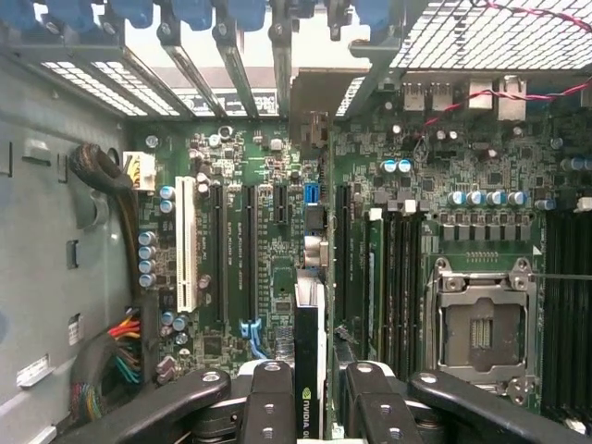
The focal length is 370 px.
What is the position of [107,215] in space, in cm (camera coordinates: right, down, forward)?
(-10.6, -0.6, 20.4)

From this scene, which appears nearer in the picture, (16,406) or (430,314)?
(16,406)

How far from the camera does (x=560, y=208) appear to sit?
0.759 ft

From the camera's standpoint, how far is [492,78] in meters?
0.213

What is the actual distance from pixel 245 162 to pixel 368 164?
0.082m

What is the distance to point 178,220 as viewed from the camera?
8.99 inches

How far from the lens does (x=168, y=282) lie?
0.795 ft

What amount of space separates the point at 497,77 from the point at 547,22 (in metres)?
0.061

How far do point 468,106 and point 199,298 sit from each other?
0.676 feet

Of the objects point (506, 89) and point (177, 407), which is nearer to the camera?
point (177, 407)

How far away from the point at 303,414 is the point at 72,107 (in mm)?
178

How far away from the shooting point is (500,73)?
207 millimetres

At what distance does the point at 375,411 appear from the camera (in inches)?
3.29

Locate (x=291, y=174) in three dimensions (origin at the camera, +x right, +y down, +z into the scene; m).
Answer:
(-0.002, -0.034, 0.238)

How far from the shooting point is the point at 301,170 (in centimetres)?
24.2

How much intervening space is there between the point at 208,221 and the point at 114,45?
126 millimetres

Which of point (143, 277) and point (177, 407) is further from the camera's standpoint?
point (143, 277)

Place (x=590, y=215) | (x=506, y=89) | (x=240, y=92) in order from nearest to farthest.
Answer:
(x=240, y=92)
(x=506, y=89)
(x=590, y=215)

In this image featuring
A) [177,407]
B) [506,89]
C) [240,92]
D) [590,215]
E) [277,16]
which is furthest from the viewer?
[590,215]

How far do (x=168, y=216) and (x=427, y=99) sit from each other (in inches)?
7.22

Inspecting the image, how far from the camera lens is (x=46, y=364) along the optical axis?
163 mm

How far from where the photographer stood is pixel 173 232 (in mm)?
241

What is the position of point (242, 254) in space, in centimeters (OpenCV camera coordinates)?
(-3.5, 1.9, 24.2)
